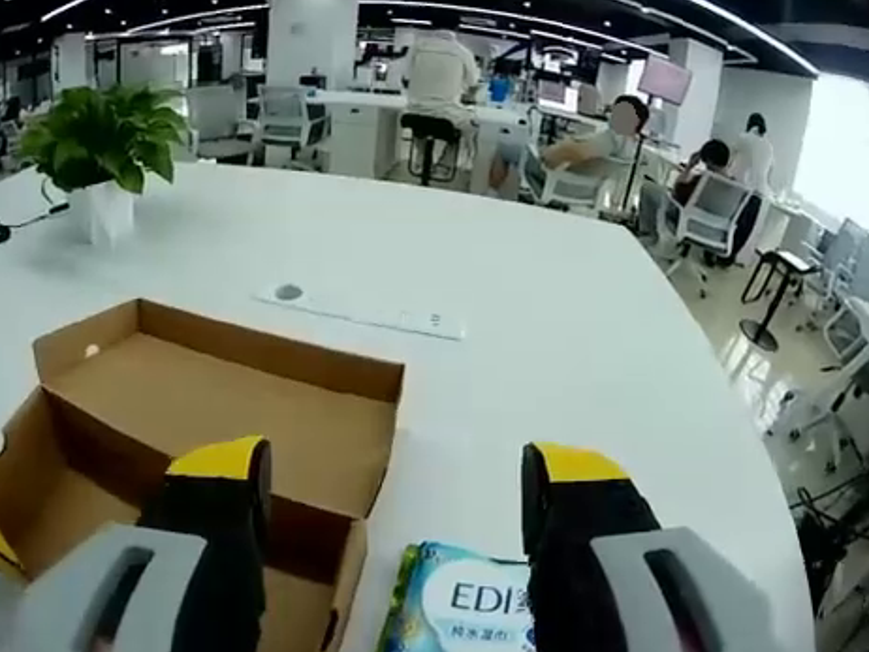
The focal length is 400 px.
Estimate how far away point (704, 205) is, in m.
1.946
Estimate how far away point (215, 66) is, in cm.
478.5
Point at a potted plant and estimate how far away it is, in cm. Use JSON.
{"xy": [98, 143], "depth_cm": 53.7}
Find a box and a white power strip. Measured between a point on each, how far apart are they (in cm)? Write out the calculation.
Box: pixel (149, 382), depth ≈ 29.0 cm
White power strip: pixel (437, 326), depth ≈ 51.4 cm
Offset across the image ≈ 27.4 cm
Depth offset = 51.4 − 29.0 = 22.4 cm
Distance = √(offset across the image² + depth offset²) = √(27.4² + 22.4²) = 35.4 cm
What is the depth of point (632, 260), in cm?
75.8
